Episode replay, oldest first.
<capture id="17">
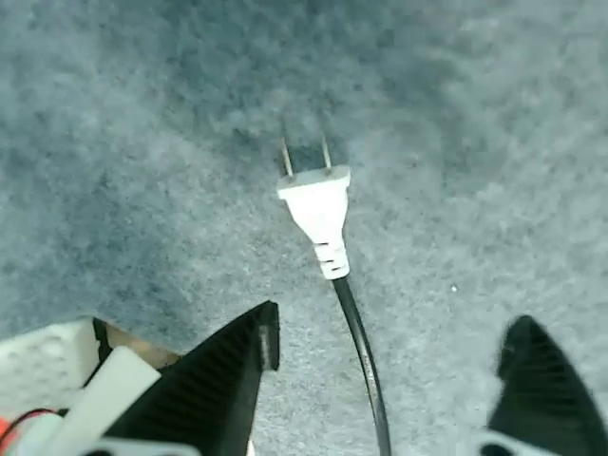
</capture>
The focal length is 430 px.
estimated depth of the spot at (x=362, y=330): 170 millimeters
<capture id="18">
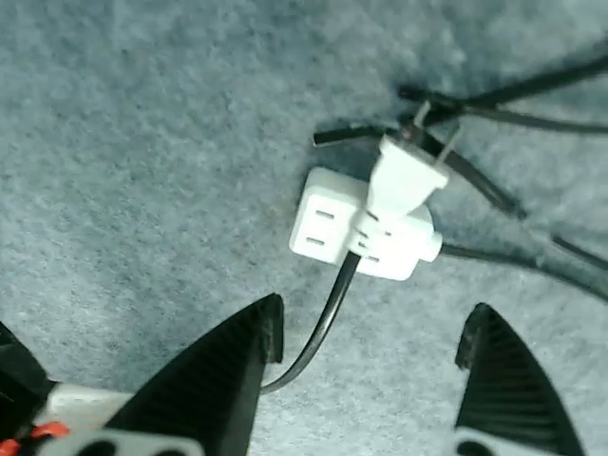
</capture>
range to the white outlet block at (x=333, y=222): 155 millimeters
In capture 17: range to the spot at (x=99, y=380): 161 millimeters
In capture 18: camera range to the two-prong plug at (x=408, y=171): 137 millimeters
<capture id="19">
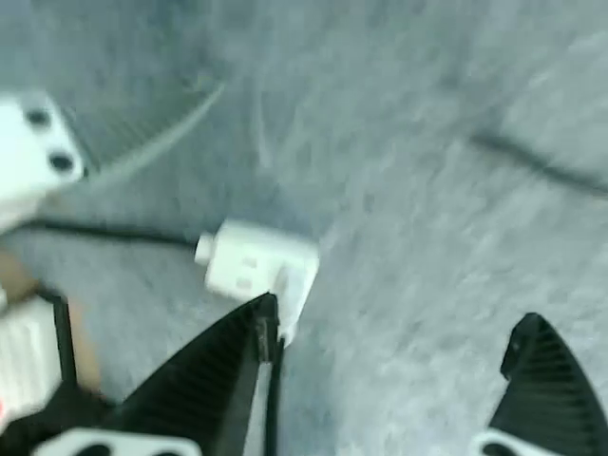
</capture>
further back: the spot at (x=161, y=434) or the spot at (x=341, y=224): the spot at (x=341, y=224)
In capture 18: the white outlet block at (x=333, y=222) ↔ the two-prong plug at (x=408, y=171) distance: 33 millimeters
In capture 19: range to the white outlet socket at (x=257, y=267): 193 millimeters
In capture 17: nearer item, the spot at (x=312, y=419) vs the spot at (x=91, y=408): the spot at (x=91, y=408)
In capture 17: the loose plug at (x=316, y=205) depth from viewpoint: 139 millimeters
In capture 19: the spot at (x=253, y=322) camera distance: 113 millimeters
